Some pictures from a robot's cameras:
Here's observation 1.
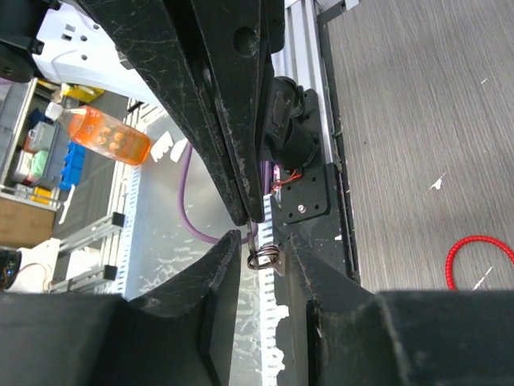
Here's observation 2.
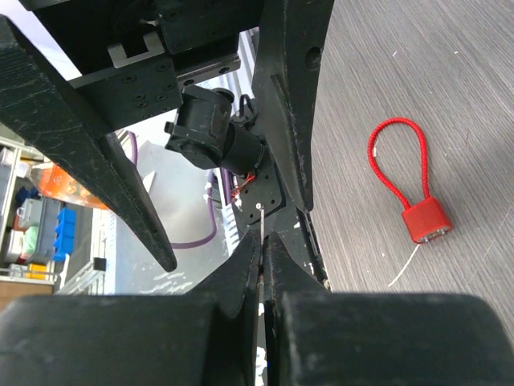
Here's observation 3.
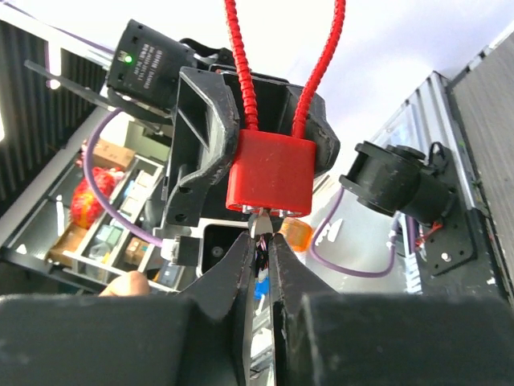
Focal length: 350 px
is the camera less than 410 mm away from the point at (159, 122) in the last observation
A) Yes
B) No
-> A)
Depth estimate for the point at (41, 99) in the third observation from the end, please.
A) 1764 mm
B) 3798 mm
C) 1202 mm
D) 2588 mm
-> B)
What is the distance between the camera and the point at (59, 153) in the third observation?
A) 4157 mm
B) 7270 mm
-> A)
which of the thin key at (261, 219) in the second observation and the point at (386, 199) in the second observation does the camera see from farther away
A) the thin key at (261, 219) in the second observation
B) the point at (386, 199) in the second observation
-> A)
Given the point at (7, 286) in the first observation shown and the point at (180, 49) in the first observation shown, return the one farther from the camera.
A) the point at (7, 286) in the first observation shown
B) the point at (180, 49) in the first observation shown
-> A)
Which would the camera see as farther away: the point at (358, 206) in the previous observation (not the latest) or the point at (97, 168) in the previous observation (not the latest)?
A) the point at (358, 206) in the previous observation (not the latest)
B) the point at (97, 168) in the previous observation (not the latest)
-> A)
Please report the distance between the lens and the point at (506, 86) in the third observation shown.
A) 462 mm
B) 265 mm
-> A)
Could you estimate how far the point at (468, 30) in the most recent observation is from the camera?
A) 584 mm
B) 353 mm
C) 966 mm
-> A)
